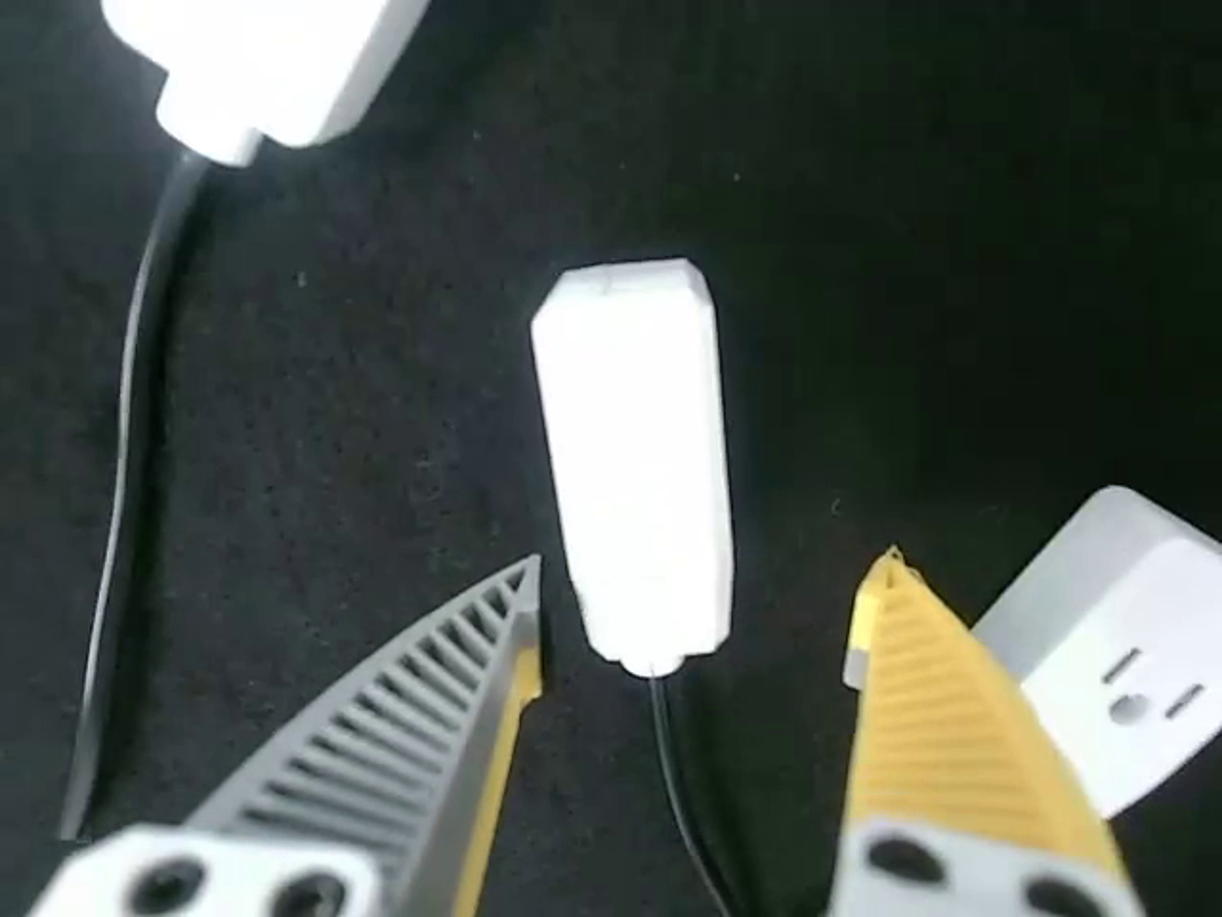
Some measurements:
Before I do anything, I need to know how wide the white oblong plastic block is. In cm, please. Number only.
2.1

Please report the distance between the lens and the white oblong plastic block. In cm, please. Number only.
10.3

Please estimate the real-world length of the white oblong plastic block, taking its longest visible dimension. In cm, please. Number only.
5.4

What's the depth of the black cloth table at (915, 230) in this frame (cm)? Number only.
12.3

